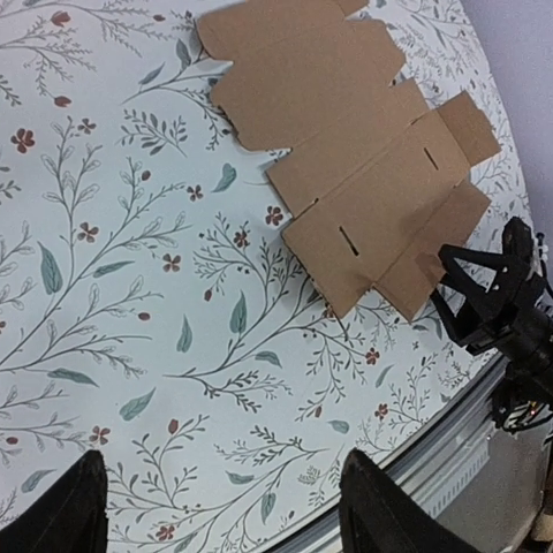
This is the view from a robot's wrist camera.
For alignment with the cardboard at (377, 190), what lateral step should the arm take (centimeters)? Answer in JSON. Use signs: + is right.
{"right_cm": 15.0}
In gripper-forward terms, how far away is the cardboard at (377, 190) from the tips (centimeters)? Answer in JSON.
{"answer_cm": 30.1}
